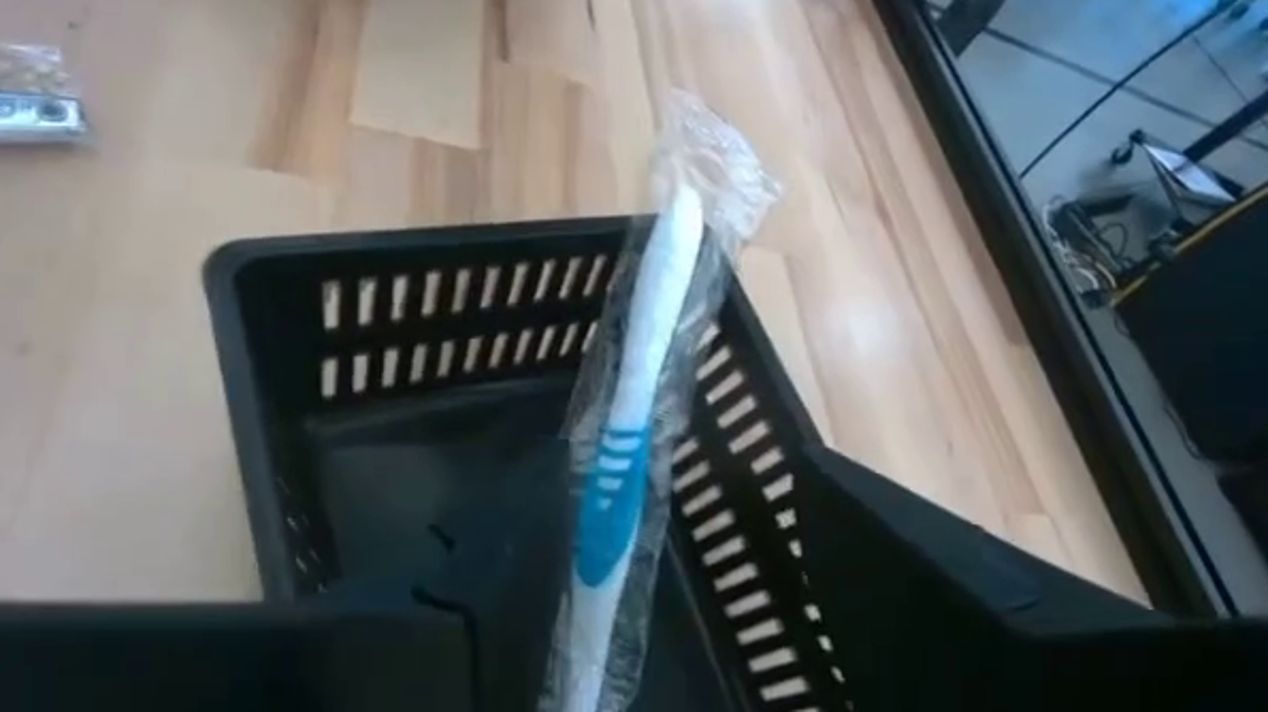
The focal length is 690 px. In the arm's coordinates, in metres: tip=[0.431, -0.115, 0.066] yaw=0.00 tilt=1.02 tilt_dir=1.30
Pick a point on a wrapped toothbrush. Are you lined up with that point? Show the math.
Wrapped toothbrush: at (593, 538)
Where the gripper would land, going straight down: (608, 540)
Offset right in the picture ≈ -0.003 m
Offset up in the picture ≈ 0.001 m
Picture right, in the arm's axes = (cos(yaw), sin(yaw)) = (cos(0.00), sin(0.00)) = (1.000, 0.000)
Picture up, in the arm's axes = (-sin(yaw), cos(yaw)) = (0.000, 1.000)
Move = offset right × picture right + offset up × picture up = -0.003 × (1.000, 0.000) + 0.001 × (0.000, 1.000) = (-0.003, 0.001) m
Target = tip + move = (0.431, -0.115) + (-0.003, 0.001) = (0.428, -0.114) m
Distance to move = √((-0.003)² + 0.001²) = 0.003 m
Lined up (within 0.02 m)? 0.003 < 0.02, so yes
